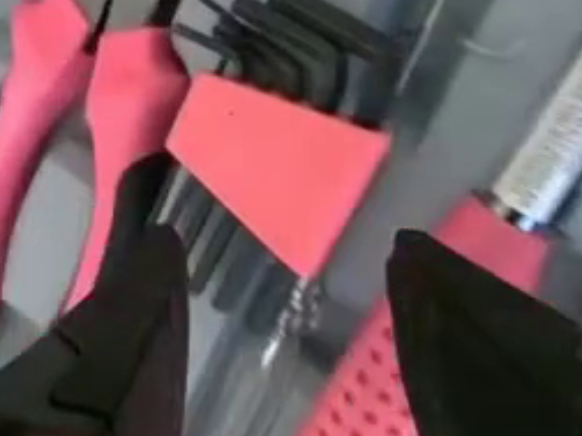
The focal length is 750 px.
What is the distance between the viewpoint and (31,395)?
61 millimetres

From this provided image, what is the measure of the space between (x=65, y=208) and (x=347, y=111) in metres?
0.091

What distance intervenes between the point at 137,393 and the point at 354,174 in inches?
2.98

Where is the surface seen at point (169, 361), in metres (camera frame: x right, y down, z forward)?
(-0.012, 0.014, 0.073)

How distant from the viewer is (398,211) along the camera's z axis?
0.494ft

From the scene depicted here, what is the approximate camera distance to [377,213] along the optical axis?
0.502 ft

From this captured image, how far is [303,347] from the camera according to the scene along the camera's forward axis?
0.167 meters

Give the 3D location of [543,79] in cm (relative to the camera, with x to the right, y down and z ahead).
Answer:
(4.4, -2.4, 13.2)

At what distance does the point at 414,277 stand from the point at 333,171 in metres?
0.039

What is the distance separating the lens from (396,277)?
0.108 metres

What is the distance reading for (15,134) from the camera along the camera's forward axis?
0.555ft

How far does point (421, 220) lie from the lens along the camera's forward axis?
0.488ft

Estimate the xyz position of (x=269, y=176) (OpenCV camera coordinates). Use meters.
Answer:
(-0.004, -0.008, 0.138)

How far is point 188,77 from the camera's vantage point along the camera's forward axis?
0.148 metres

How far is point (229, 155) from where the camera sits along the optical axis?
141 mm

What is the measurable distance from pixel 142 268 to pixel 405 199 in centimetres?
7.4
